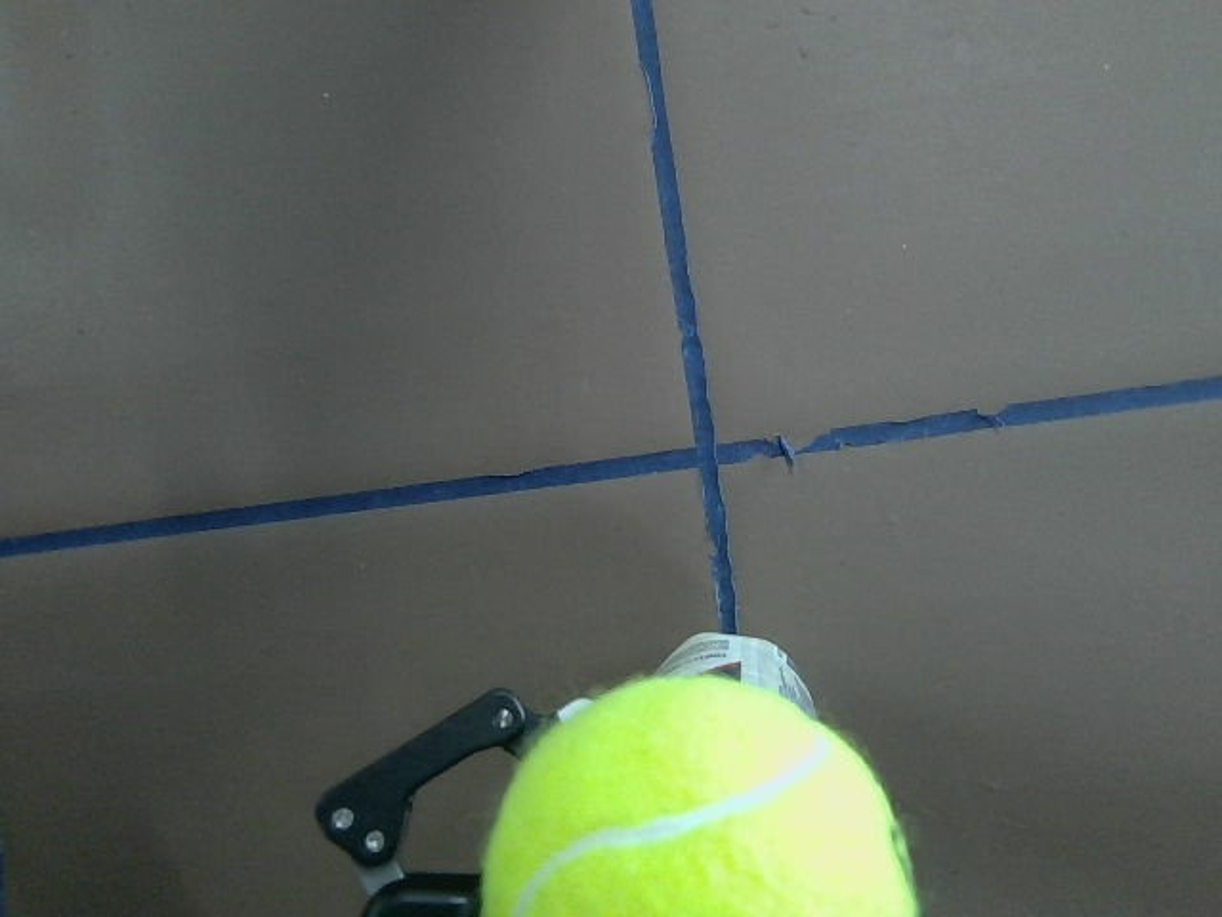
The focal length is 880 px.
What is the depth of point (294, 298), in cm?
45.8
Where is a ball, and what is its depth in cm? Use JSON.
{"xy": [690, 797], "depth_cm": 14.6}
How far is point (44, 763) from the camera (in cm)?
46.6
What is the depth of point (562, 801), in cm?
15.0
